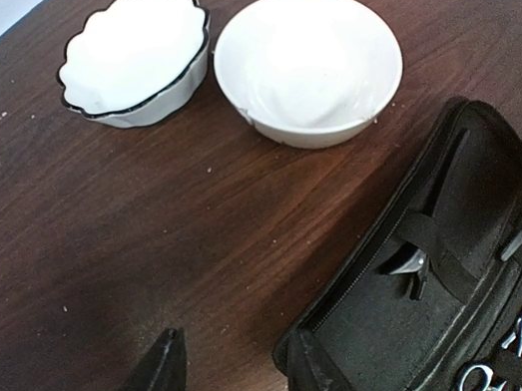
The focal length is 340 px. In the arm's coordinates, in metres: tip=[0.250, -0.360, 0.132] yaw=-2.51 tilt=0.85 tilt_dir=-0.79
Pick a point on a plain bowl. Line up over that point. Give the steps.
Plain bowl: at (307, 61)
Going straight down, the gripper lands at: (267, 326)
Error right in the image ≈ 0.040 m
Error up in the image ≈ 0.188 m
Image right, in the arm's axes = (cos(yaw), sin(yaw)) = (cos(-2.51), sin(-2.51)) = (-0.807, -0.590)
Image up, in the arm's axes = (-sin(yaw), cos(yaw)) = (0.590, -0.807)
Move = error right × image right + error up × image up = 0.040 × (-0.807, -0.590) + 0.188 × (0.590, -0.807) = (0.079, -0.175) m
Goal = tip + move = (0.250, -0.360) + (0.079, -0.175) = (0.329, -0.535) m
Length of the move = √(0.079² + (-0.175)²) = 0.192 m
Lined up before moving (within 0.02 m)? 0.192 ≥ 0.02, so no
